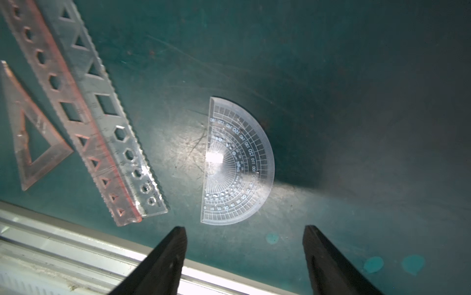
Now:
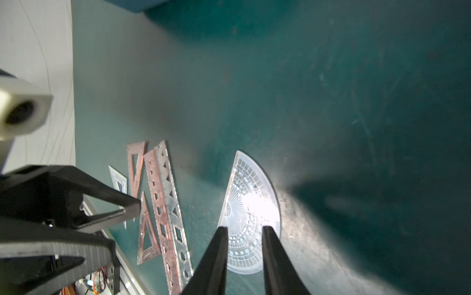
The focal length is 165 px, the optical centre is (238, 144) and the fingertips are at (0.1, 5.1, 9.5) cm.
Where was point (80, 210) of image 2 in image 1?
out of view
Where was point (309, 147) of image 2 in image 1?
out of view
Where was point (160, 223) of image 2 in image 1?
[60, 102]
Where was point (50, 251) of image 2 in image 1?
out of view
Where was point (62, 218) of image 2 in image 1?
out of view
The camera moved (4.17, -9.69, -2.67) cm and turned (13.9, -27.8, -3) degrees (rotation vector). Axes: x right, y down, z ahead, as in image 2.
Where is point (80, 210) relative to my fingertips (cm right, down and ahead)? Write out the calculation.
In image 1: out of view, so can't triangulate
Depth by eye: about 15.6 cm
Right of the camera: about -15.0 cm
Down from the camera: about 5.8 cm
Offset = (right, down, depth) - fingertips = (-15.0, 5.8, 15.6) - (0.1, 5.1, 9.5) = (-15.1, 0.7, 6.1) cm
Between the fingers? no
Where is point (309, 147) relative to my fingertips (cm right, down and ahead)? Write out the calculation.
In image 1: out of view, so can't triangulate
Depth by eye: about 11.3 cm
Right of the camera = (x - centre x) * depth / focal length = (309 - 238) * 11.3 / 165 = 4.9 cm
Down from the camera = (y - centre y) * depth / focal length = (147 - 144) * 11.3 / 165 = 0.2 cm
Offset = (right, down, depth) - fingertips = (4.9, 0.2, 11.3) - (0.1, 5.1, 9.5) = (4.8, -4.9, 1.8) cm
Between the fingers? no
